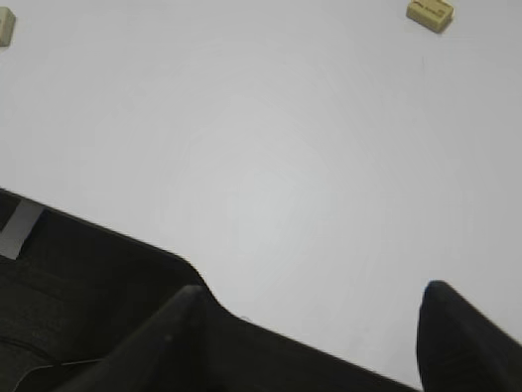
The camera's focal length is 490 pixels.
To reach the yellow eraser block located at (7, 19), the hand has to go left.
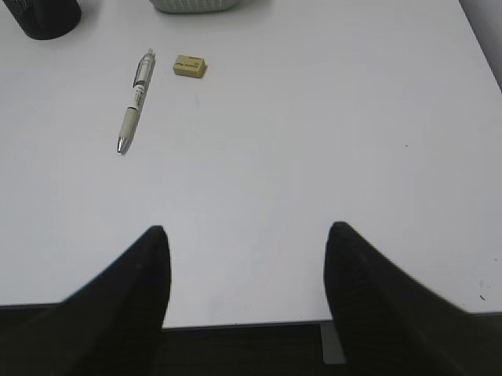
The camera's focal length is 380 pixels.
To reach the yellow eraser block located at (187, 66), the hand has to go left.
